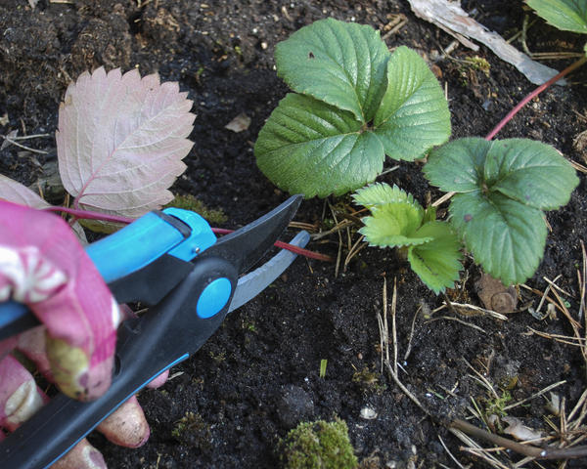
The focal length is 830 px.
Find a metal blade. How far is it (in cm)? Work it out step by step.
Position in the image: (254, 236)
Opposite edges: (201, 257), (302, 197)
Size in pixels = √((302 - 201)² + (257 - 197)²) = 117 px
True size ≈ 5.2 cm
Distance from the camera = focal length · true size / size in pixels = 830 · 5.2 / 117 = 36.9 cm
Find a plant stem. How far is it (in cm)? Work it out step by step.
Position in the image: (215, 230)
Opposite edges: (45, 208), (331, 257)
Size in pixels = √((331 - 45)² + (257 - 208)²) = 290 px
True size ≈ 14.0 cm
Distance from the camera = focal length · true size / size in pixels = 830 · 14.0 / 290 = 40.1 cm
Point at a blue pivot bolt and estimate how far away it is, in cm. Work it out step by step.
Position in the image: (213, 298)
Opposite edges: (200, 317), (227, 278)
Size in pixels = √((227 - 200)² + (317 - 278)²) = 47 px
True size ≈ 2.0 cm
Distance from the camera = focal length · true size / size in pixels = 830 · 2.0 / 47 = 35.3 cm
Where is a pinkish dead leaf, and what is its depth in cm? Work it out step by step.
Position in the image: (122, 140)
Opposite edges: (111, 212), (134, 69)
Size in pixels = √((134 - 111)² + (212 - 69)²) = 145 px
True size ≈ 7.2 cm
Distance from the camera = focal length · true size / size in pixels = 830 · 7.2 / 145 = 41.2 cm
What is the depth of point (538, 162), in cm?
39.3
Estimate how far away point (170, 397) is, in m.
0.377
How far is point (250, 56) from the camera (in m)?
0.474
